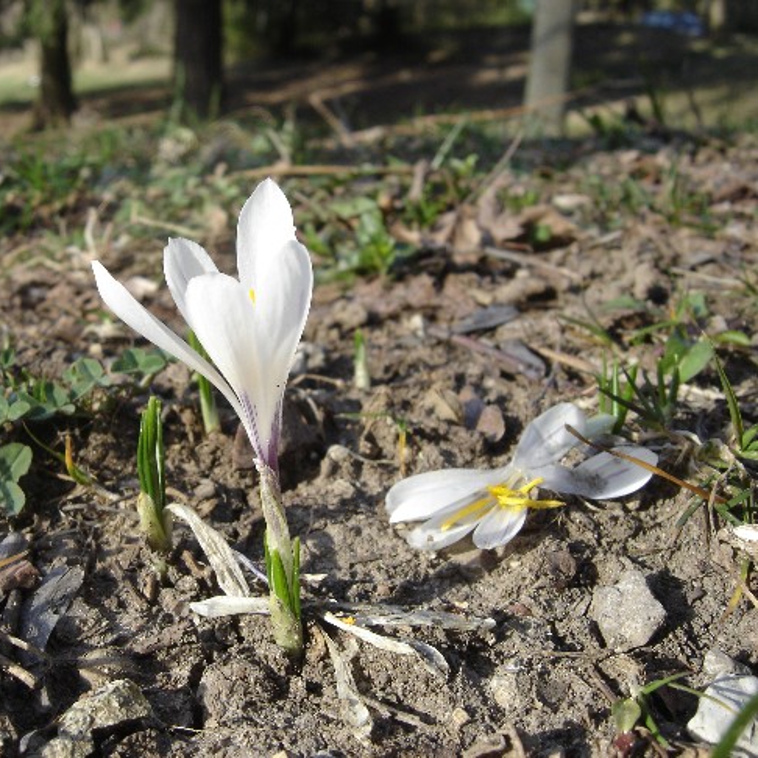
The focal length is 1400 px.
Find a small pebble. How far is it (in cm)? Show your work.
Location: (627, 612)
Opposite edges: (626, 571), (627, 649)
Size in pixels = √((627 − 626)² + (649 − 571)²) = 78 px
Physical size ≈ 1.8 cm
Distance from the camera = focal length × physical size / size in pixels = 1400 × 1.8 / 78 = 32.3 cm
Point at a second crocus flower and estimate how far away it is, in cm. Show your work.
Location: (513, 484)
Opposite edges: (392, 521), (654, 453)
Size in pixels = √((654 − 392)² + (521 − 453)²) = 271 px
Physical size ≈ 6.8 cm
Distance from the camera = focal length × physical size / size in pixels = 1400 × 6.8 / 271 = 35.1 cm
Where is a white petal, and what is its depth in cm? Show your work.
Location: (281, 315)
Opposite edges: (272, 437), (292, 240)
Size in pixels = √((292 − 272)² + (437 − 240)²) = 198 px
Physical size ≈ 4.1 cm
Distance from the camera = focal length × physical size / size in pixels = 1400 × 4.1 / 198 = 29.0 cm
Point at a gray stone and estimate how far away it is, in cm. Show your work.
Location: (105, 708)
Opposite edges: (60, 726), (142, 696)
Size in pixels = √((142 − 60)² + (726 − 696)²) = 87 px
Physical size ≈ 1.9 cm
Distance from the camera = focal length × physical size / size in pixels = 1400 × 1.9 / 87 = 30.6 cm
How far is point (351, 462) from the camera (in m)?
0.389
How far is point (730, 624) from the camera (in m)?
0.328
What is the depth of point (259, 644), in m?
0.326
